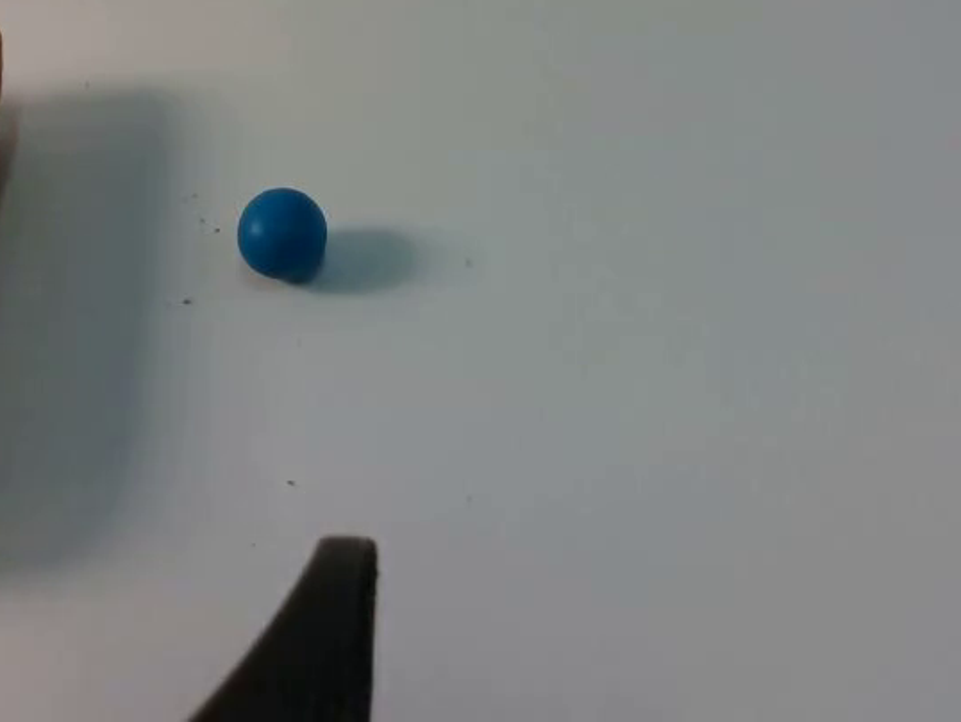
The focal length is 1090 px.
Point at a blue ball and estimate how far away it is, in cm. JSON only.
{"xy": [283, 231], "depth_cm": 47.8}
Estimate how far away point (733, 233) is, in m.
0.501
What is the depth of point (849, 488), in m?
0.409
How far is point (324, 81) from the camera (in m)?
0.611
